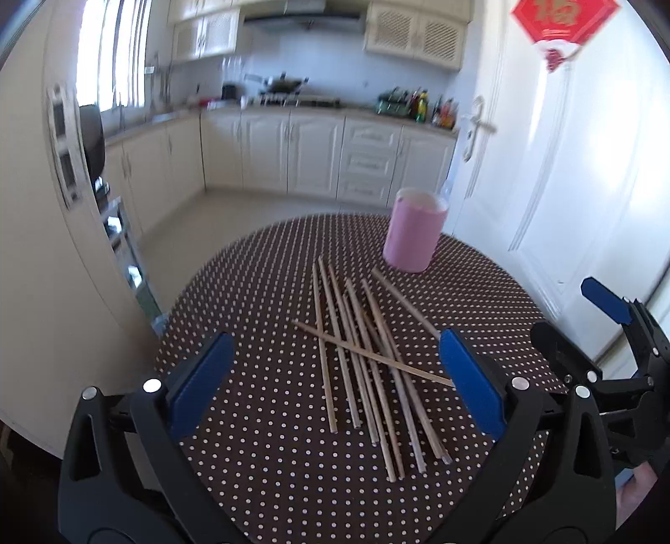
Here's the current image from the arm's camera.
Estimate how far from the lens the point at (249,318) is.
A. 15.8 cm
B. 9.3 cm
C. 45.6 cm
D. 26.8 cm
D

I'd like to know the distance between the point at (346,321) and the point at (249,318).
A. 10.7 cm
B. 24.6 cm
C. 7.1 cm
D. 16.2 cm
A

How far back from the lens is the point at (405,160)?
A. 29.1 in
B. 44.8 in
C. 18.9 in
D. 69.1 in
D

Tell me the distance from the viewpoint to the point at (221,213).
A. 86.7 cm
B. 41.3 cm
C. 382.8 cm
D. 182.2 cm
D

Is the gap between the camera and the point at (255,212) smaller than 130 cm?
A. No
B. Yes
A

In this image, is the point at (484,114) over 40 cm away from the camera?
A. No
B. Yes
B

